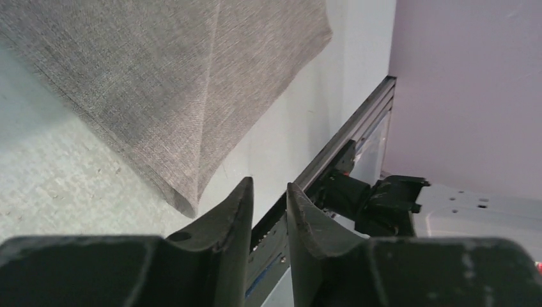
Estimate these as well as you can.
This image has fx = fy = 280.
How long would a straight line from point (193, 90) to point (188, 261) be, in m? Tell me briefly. Estimated: 0.168 m.
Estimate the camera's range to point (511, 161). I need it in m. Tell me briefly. Close to 0.549 m.
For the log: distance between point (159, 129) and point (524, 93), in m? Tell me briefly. Roughly 0.591 m in a straight line.
